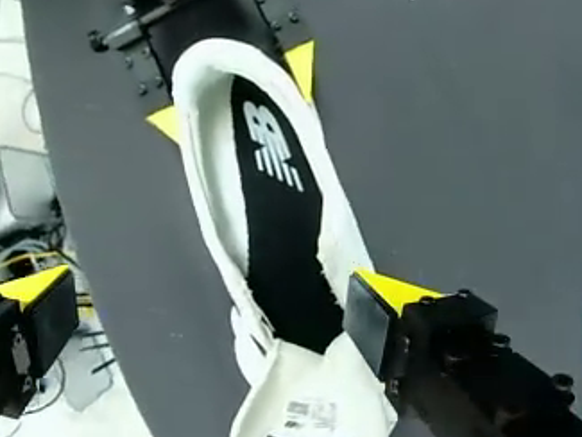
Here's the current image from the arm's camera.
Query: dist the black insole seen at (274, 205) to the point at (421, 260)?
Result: In the real scene, the black insole seen at (274, 205) and the point at (421, 260) are separated by 12.1 centimetres, point to point.
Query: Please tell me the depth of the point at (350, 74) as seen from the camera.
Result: Looking through the camera, the point at (350, 74) is about 26.6 centimetres away.
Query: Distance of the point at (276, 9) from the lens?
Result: The distance from the camera to the point at (276, 9) is 21.1 centimetres.
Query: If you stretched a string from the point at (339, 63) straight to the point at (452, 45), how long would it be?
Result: As the crow flies, the point at (339, 63) to the point at (452, 45) is 9.5 centimetres.
